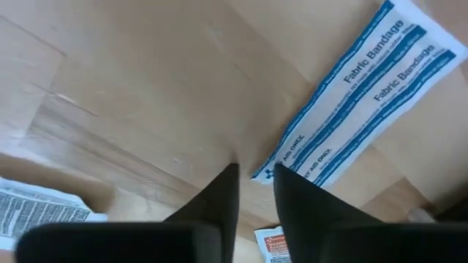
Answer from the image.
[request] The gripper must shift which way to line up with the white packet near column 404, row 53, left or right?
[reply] Looks like right.
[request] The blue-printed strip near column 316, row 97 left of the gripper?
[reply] No.
